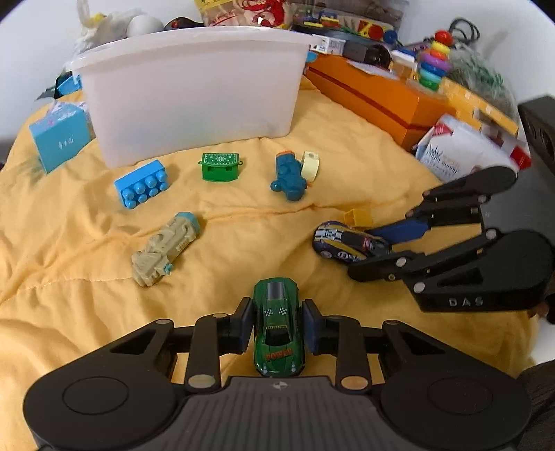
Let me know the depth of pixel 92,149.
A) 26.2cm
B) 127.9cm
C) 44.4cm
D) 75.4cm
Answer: A
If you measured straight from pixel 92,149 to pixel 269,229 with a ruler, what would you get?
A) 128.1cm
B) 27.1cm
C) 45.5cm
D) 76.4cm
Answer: B
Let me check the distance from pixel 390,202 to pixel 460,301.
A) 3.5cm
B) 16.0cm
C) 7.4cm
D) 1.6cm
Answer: B
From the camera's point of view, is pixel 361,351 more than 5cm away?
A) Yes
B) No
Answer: A
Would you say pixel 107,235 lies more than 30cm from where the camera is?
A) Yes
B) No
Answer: B
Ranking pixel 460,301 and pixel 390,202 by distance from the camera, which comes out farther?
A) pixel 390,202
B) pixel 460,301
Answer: A
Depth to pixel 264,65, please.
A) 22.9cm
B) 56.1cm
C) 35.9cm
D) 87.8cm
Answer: A
